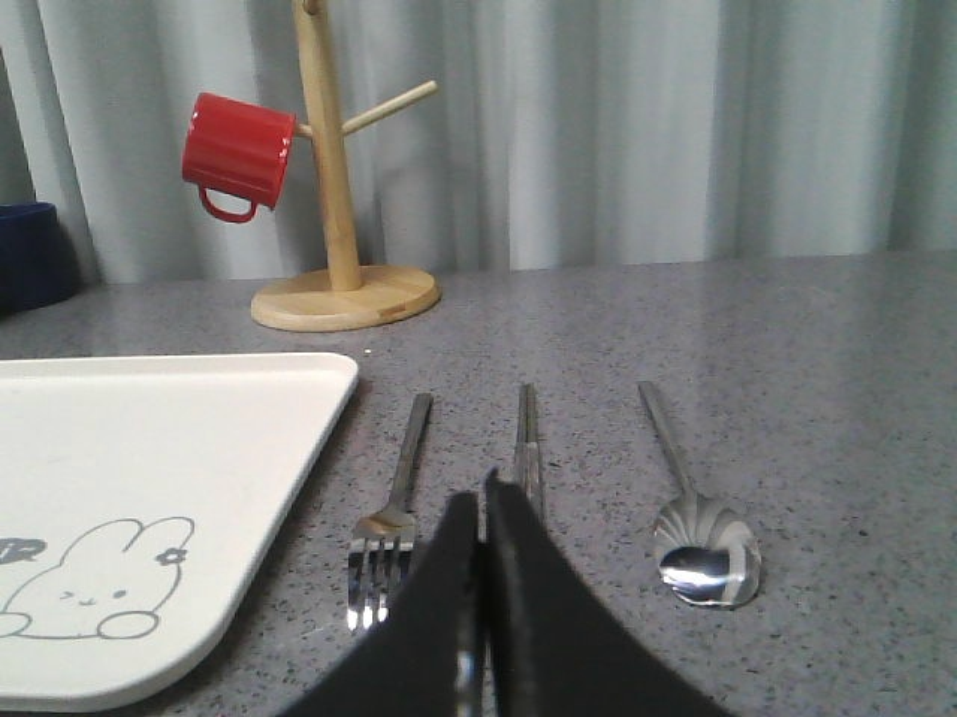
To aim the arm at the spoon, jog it 3.1 in to the right and 3.6 in down.
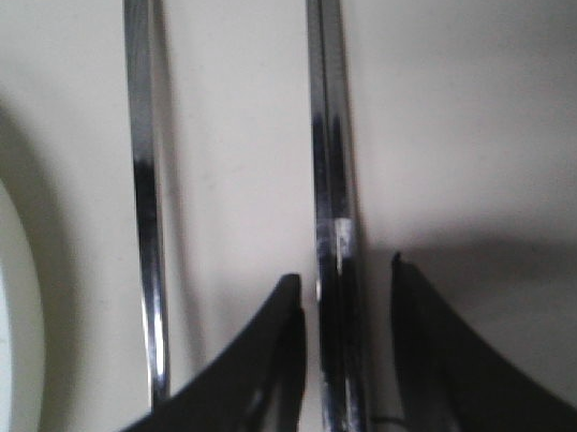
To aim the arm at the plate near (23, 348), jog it 3.4 in to the left and 0.9 in down.
